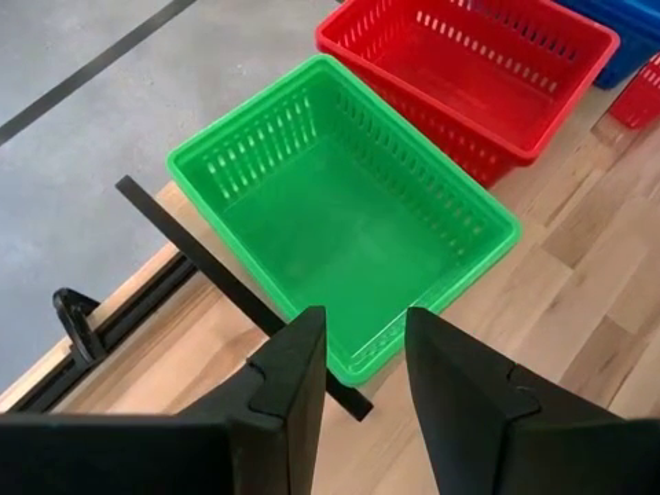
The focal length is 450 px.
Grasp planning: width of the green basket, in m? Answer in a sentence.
The breadth of the green basket is about 0.158 m.

